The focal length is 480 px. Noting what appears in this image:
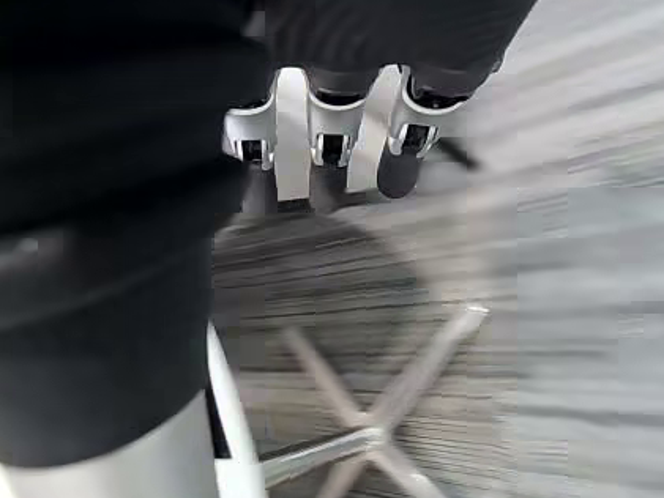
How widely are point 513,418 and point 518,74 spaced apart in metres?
0.446

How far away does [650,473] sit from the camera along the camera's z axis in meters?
0.541

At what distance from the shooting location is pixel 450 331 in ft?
2.147

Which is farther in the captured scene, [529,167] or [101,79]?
[529,167]

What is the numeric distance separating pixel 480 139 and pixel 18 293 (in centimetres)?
68.3

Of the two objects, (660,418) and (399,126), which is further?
(660,418)

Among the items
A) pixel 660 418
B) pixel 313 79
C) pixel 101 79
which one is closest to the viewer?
pixel 101 79

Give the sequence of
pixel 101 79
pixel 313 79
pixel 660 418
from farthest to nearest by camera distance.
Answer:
pixel 660 418
pixel 313 79
pixel 101 79

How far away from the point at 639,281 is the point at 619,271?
22mm

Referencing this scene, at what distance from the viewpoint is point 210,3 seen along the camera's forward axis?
0.051m

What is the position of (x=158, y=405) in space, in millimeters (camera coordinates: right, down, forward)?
(-22, 20, 60)

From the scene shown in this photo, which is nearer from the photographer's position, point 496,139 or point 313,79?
point 313,79

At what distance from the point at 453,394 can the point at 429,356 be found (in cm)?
7.0

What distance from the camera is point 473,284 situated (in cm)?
66.7

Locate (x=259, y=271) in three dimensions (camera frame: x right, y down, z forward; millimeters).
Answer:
(-145, 46, 934)

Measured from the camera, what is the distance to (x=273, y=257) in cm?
90.7

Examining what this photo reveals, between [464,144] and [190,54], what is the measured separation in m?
0.675

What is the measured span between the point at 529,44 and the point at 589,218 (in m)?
0.240

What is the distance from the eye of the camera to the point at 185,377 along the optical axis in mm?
62

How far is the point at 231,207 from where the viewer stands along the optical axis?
6.2 centimetres

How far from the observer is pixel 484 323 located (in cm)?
65.7

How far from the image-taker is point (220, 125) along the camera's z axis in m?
0.060

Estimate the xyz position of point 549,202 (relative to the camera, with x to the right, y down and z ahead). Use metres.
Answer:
(0.270, -0.058, 0.612)
